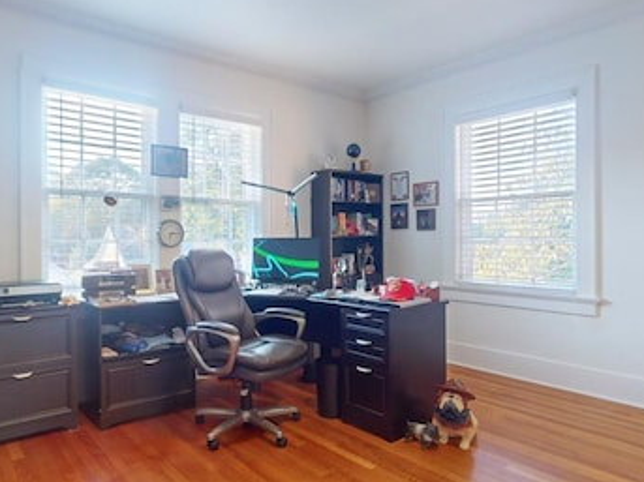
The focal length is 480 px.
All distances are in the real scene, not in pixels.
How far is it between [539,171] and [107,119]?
10.7ft

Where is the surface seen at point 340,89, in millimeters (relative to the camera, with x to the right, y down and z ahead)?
(155, -1500, 4785)

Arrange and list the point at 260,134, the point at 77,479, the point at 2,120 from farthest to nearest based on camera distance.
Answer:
the point at 260,134 → the point at 2,120 → the point at 77,479

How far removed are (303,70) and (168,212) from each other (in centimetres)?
180

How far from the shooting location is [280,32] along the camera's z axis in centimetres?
351

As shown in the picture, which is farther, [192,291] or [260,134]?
[260,134]

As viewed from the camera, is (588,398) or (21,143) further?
(588,398)

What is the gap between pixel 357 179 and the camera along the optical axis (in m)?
4.71

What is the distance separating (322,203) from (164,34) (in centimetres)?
193

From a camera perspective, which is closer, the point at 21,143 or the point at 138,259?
the point at 21,143

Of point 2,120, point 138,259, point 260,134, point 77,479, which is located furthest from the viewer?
point 260,134

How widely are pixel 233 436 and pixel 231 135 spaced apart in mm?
2415

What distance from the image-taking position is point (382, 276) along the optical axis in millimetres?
4880

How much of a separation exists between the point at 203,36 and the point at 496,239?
9.24 ft

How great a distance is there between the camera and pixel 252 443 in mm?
2661

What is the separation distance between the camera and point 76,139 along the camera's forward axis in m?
3.18

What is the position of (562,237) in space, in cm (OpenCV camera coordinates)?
(176, -3, 377)

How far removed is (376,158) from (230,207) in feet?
5.67

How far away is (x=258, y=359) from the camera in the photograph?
8.61 feet

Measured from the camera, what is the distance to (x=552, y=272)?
3818mm

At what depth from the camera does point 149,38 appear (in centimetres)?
344

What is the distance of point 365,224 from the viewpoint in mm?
4780

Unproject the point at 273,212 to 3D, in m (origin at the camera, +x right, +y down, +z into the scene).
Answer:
(-0.46, -0.25, 4.30)
